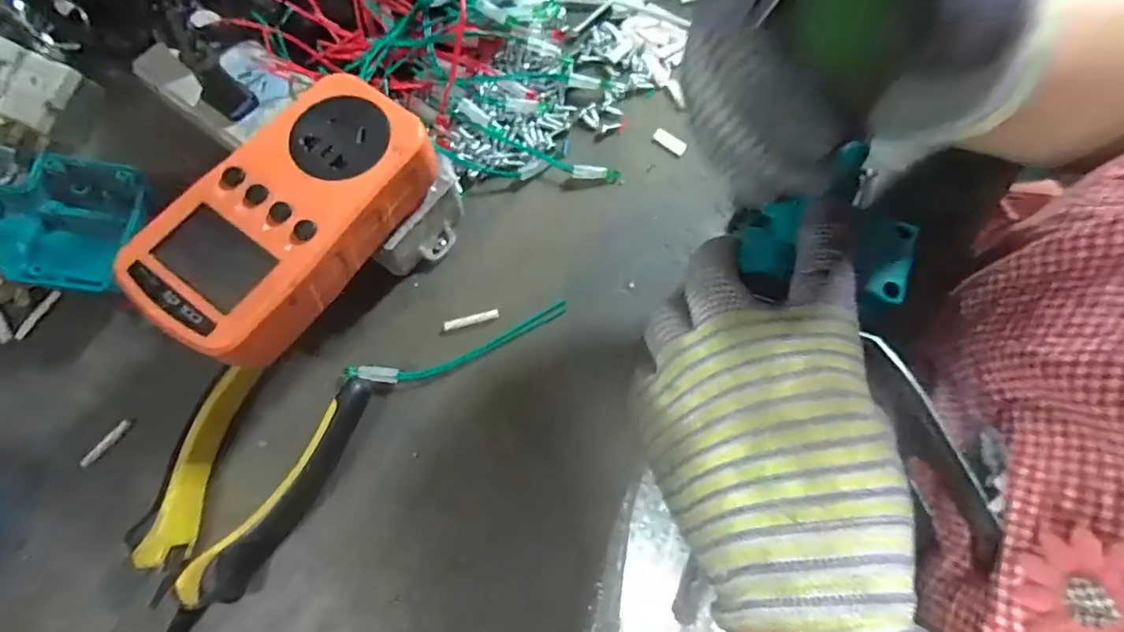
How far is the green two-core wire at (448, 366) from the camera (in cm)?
25.6
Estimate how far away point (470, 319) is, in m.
0.259
